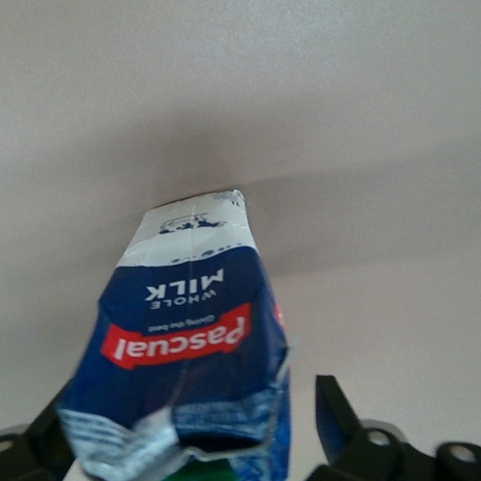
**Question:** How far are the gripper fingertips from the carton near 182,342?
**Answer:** roughly 1.9in

